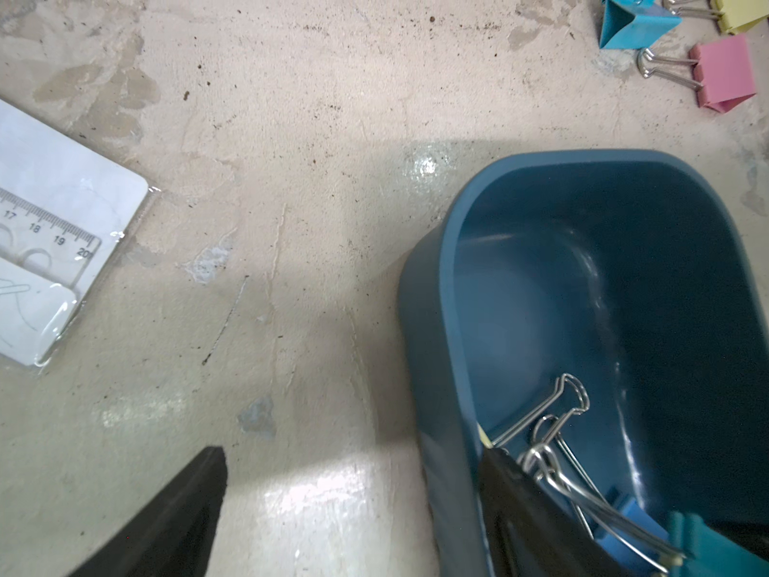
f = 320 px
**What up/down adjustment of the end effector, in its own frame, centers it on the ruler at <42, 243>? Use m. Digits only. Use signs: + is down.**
-0.044

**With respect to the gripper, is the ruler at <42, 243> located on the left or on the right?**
left

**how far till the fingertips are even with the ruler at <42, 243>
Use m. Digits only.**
0.055

